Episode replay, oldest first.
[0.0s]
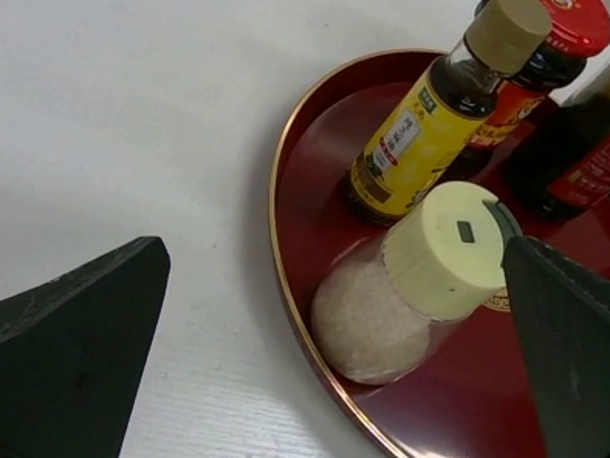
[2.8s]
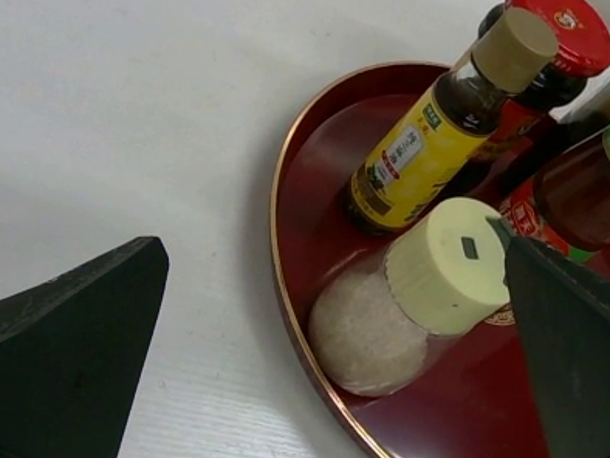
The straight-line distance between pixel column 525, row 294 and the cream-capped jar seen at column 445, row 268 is 8.8 cm.
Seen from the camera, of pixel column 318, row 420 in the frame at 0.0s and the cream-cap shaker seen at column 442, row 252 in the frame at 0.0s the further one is pixel column 318, row 420 in the frame at 0.0s.
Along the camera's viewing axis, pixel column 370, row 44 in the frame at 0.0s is 43.4 cm out.
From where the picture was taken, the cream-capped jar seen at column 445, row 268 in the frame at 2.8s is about 22.1 cm away.
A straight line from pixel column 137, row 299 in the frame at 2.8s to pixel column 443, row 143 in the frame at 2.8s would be 18.4 cm long.
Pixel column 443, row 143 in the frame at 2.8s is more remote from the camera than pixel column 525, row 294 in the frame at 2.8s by 14.6 cm.
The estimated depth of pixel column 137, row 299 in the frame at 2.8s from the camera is 13.7 cm.
